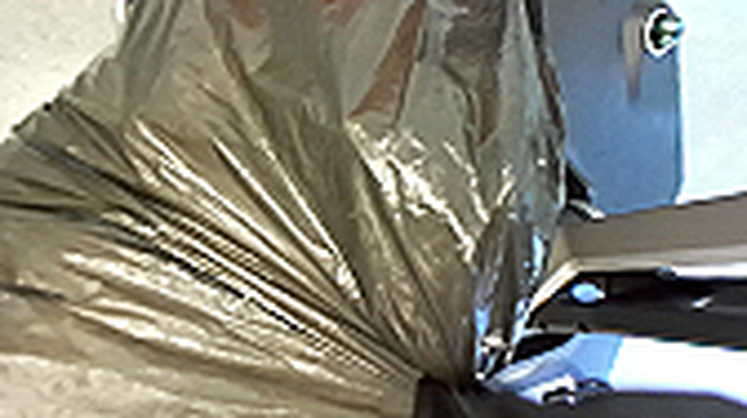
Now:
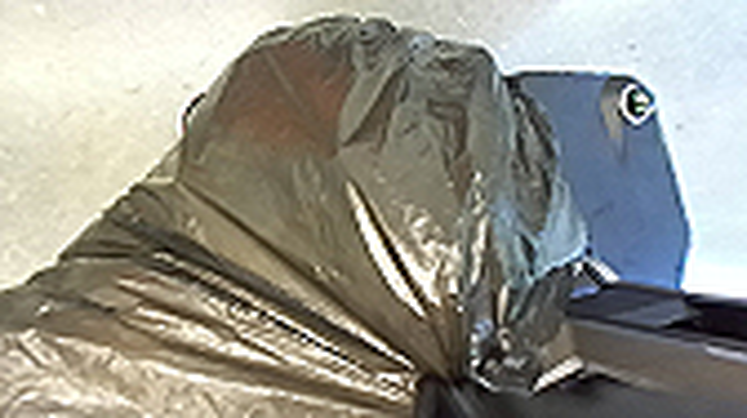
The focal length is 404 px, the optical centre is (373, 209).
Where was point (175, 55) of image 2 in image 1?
out of view
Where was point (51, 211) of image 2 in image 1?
out of view
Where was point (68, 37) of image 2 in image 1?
out of view
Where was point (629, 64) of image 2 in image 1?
hidden
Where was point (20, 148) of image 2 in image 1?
out of view
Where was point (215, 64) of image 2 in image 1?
out of view
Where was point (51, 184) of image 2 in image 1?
out of view
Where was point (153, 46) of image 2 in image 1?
out of view
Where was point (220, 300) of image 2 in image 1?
moved
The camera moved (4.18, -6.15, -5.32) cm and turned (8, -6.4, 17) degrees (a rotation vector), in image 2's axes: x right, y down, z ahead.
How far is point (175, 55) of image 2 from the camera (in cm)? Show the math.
In image 1: out of view, so can't triangulate
Depth by eye ≈ 71.2 cm
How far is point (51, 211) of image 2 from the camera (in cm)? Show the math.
In image 1: out of view, so can't triangulate
Depth by eye ≈ 64.4 cm
